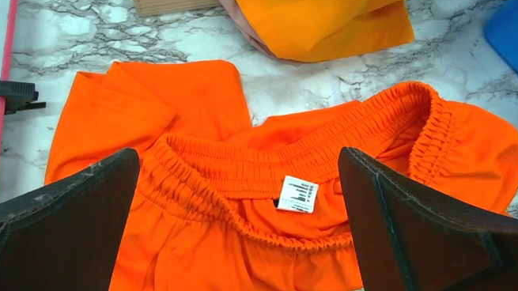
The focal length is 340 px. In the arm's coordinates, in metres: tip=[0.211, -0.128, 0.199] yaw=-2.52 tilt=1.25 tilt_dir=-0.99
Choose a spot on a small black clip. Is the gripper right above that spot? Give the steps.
Small black clip: pixel (20, 94)
Spot straight below the gripper: (226, 193)
Error right in the image ~ -0.176 m
Error up in the image ~ 0.083 m
Image right, in the arm's axes = (cos(yaw), sin(yaw)) = (cos(-2.52), sin(-2.52)) = (-0.813, -0.582)
Image up, in the arm's axes = (-sin(yaw), cos(yaw)) = (0.582, -0.813)
Move = error right * image right + error up * image up = -0.176 * (-0.813, -0.582) + 0.083 * (0.582, -0.813) = (0.191, 0.035) m
Target = tip + move = (0.211, -0.128) + (0.191, 0.035) = (0.402, -0.093) m
Length of the move = sqrt(0.191**2 + 0.035**2) = 0.194 m
Lined up (within 0.02 m)? 0.194 >= 0.02, so no
